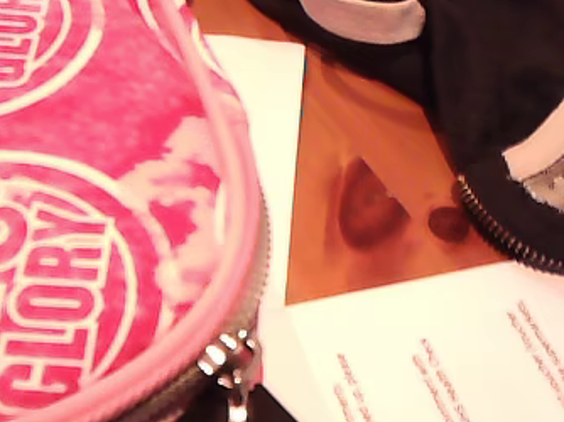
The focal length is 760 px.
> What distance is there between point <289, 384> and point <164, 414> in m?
0.096
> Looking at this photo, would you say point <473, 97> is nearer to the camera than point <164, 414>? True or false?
false
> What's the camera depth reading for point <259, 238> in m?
0.127
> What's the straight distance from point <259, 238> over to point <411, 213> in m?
0.137
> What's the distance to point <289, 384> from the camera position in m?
0.209
